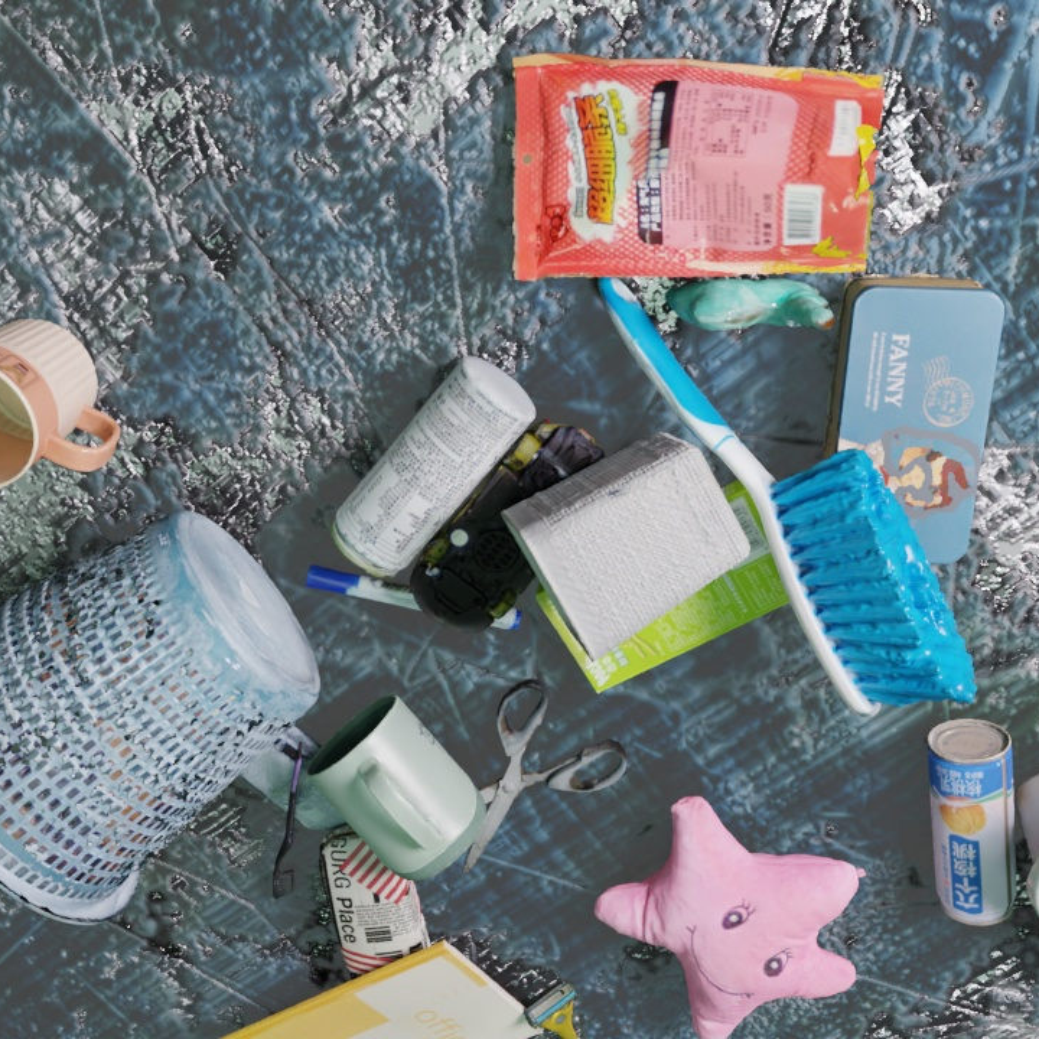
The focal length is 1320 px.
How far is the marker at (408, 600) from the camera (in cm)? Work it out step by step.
Opposite edges: (307, 575), (520, 621)
Actual size across the view ≈ 14.7 cm
Size in pixels = √((520 − 307)² + (621 − 575)²) = 218 px
Depth = focal length × actual size ÷ size in pixels = 1320 × 14.7 ÷ 218 = 89.0 cm
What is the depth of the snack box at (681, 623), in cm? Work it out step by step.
Opposite edges: (562, 641), (765, 541)
Actual size across the view ≈ 14.8 cm
Size in pixels = √((765 − 562)² + (641 − 541)²) = 226 px
Depth = focal length × actual size ÷ size in pixels = 1320 × 14.8 ÷ 226 = 86.4 cm
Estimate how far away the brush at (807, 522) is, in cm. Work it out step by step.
Opposite edges: (614, 278), (877, 710)
Actual size across the view ≈ 29.7 cm
Size in pixels = √((877 − 614)² + (710 − 278)²) = 506 px
Depth = focal length × actual size ÷ size in pixels = 1320 × 29.7 ÷ 506 = 77.5 cm
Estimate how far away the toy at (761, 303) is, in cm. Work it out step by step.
Opposite edges: (668, 305), (827, 301)
Actual size across the view ≈ 9.2 cm
Size in pixels = √((827 − 668)² + (305 − 301)²) = 159 px
Depth = focal length × actual size ÷ size in pixels = 1320 × 9.2 ÷ 159 = 76.4 cm
